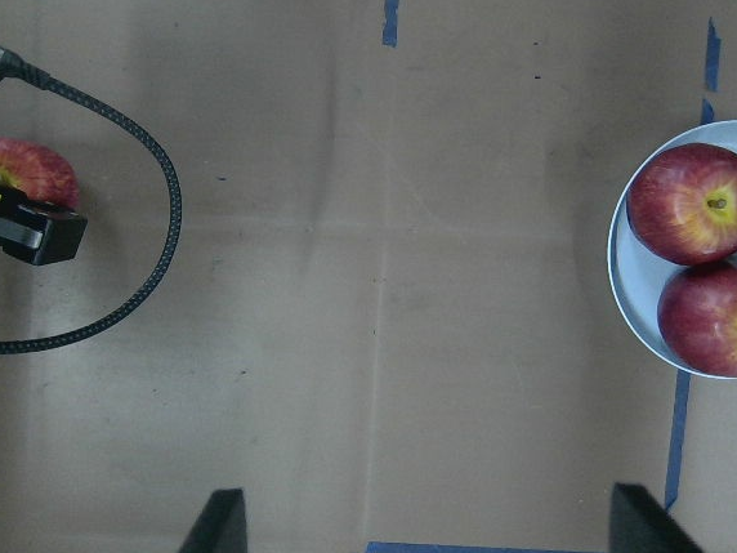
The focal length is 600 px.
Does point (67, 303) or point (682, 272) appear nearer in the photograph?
point (682, 272)

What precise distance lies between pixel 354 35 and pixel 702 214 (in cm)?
26.2

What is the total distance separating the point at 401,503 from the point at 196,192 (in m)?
0.28

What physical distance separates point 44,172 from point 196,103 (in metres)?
0.11

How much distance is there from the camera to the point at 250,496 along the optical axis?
0.45m

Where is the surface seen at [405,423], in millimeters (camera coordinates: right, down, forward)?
(27, 110, 443)

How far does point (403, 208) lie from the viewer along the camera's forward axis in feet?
1.42

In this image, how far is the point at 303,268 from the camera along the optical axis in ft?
1.43

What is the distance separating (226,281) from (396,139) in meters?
0.16

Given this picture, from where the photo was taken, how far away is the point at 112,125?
1.415 feet

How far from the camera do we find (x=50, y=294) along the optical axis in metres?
0.44

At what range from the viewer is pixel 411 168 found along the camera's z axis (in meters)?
0.43

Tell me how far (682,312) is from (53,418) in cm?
45.1

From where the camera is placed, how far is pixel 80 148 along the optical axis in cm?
43.3

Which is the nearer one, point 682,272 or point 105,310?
point 682,272

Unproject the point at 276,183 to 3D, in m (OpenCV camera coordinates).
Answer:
(-0.066, -0.067, 0.433)

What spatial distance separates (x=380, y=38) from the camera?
42.6 cm

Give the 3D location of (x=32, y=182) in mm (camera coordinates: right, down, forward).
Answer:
(-210, -59, 379)

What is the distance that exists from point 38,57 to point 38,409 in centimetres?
25.5

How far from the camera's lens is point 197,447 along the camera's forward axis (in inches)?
17.52
